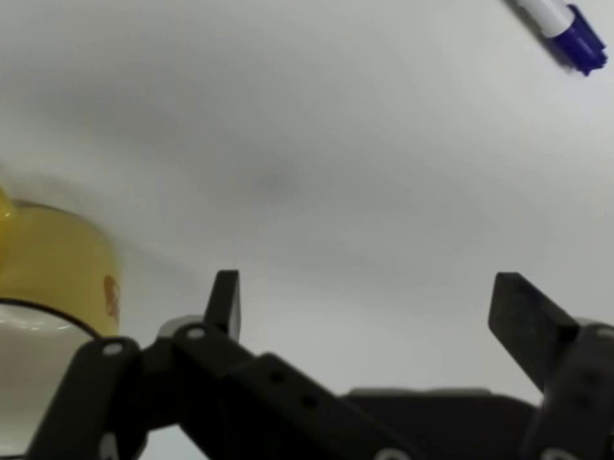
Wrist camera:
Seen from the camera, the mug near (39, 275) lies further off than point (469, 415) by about 98 millimetres.
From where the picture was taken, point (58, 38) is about 199 millimetres away.
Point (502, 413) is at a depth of 93 millimetres.
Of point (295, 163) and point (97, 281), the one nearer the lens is point (97, 281).
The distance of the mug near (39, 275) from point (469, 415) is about 174 millimetres.
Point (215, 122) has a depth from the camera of 238 millimetres.
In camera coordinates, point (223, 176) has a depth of 255 millimetres.
